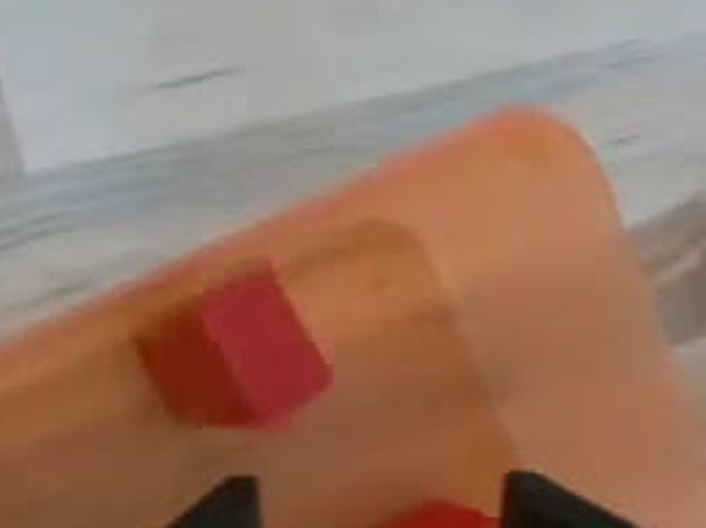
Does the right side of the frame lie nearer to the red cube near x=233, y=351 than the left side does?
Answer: no
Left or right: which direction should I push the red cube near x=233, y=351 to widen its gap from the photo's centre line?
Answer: left
